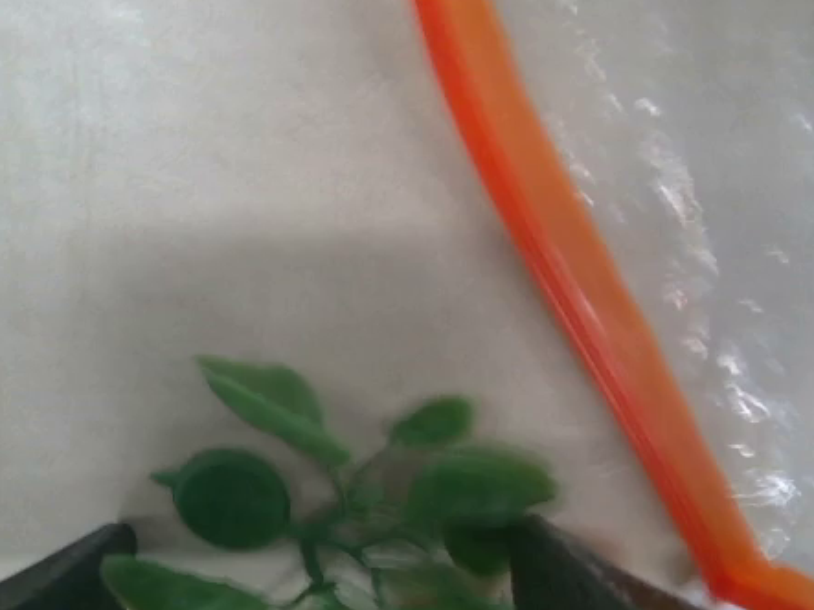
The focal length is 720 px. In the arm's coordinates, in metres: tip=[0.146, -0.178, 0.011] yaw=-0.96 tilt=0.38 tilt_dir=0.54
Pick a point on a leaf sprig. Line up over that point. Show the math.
Leaf sprig: at (350, 517)
Where the gripper would land: (318, 532)
Offset right in the image ≈ 0.006 m
Offset up in the image ≈ 0.004 m
Image right, in the arm's axes = (cos(yaw), sin(yaw)) = (cos(-0.96), sin(-0.96)) = (0.574, -0.819)
Image up, in the arm's axes = (-sin(yaw), cos(yaw)) = (0.819, 0.574)
Move = offset right × image right + offset up × image up = 0.006 × (0.574, -0.819) + 0.004 × (0.819, 0.574) = (0.007, -0.003) m
Goal = tip + move = (0.146, -0.178) + (0.007, -0.003) = (0.153, -0.181) m
Distance to move = √(0.007² + (-0.003)²) = 0.008 m
Already lined up (within 0.02 m)? 0.008 < 0.02, so yes
